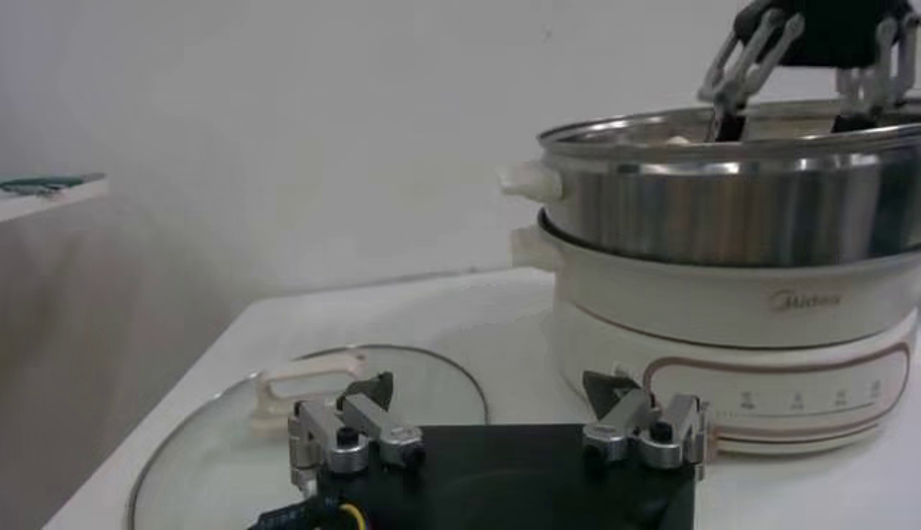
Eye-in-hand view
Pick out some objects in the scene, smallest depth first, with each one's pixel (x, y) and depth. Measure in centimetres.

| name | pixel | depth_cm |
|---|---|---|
| stainless steel steamer pot | [793, 193] | 26.0 |
| white electric cooker | [770, 277] | 27.4 |
| glass pot lid | [226, 464] | 38.2 |
| green object | [20, 186] | 46.5 |

